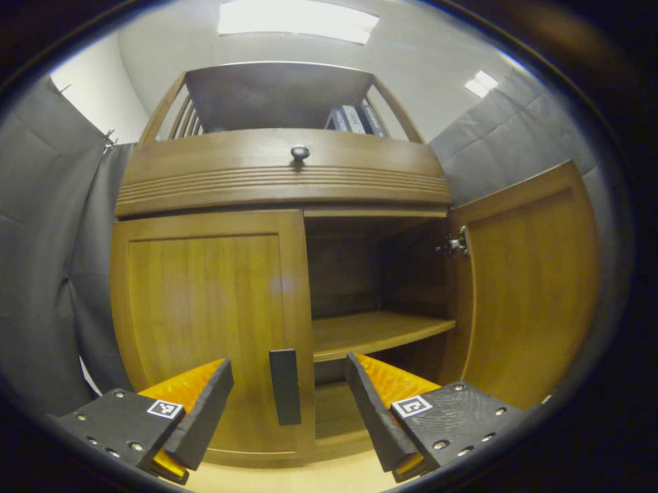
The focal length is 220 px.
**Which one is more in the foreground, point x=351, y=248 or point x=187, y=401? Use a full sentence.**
Comparing point x=351, y=248 and point x=187, y=401, the smaller distance from the camera belongs to point x=187, y=401.

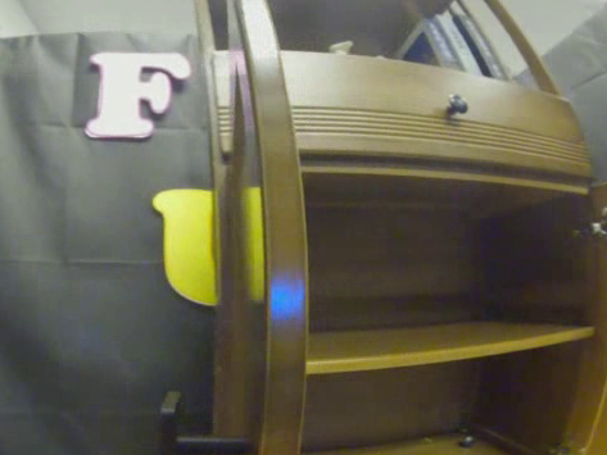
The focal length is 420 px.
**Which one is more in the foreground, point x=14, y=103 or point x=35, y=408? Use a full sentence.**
Comparing point x=14, y=103 and point x=35, y=408, the smaller distance from the camera belongs to point x=35, y=408.

